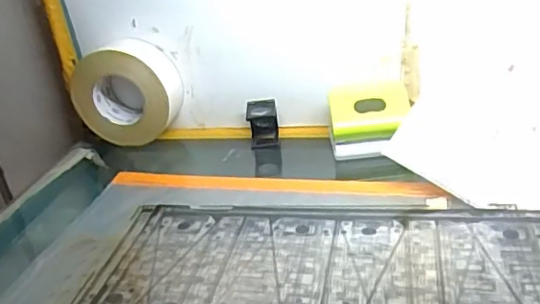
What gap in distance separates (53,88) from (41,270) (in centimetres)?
49.2

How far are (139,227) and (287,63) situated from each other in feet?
1.013

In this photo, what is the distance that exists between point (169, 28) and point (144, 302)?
15.71 inches

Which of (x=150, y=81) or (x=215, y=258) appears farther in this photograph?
(x=150, y=81)

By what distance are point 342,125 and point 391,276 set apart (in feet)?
0.809

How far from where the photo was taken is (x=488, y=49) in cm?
67.8

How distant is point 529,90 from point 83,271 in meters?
0.541

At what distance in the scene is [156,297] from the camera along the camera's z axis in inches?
18.94

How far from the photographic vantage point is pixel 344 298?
450 millimetres

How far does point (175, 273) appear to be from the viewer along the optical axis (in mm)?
509

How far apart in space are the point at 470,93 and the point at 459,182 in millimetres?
134

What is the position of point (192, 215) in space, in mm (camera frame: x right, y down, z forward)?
(-86, 70, 594)

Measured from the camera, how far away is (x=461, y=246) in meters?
0.490

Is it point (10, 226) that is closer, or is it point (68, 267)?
point (68, 267)

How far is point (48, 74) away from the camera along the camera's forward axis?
0.926 metres

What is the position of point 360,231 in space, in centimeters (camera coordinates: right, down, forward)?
(9.0, 7.9, 53.1)

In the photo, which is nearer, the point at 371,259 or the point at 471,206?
the point at 371,259

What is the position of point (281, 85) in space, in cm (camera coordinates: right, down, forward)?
(1.5, -9.4, 75.1)

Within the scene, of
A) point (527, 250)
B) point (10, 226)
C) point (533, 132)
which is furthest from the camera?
point (10, 226)

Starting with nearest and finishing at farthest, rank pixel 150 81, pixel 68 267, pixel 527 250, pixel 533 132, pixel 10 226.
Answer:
pixel 527 250, pixel 68 267, pixel 533 132, pixel 10 226, pixel 150 81

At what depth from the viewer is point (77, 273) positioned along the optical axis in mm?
525

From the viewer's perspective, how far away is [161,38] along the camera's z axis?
74.6cm

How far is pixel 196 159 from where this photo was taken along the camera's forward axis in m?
0.823
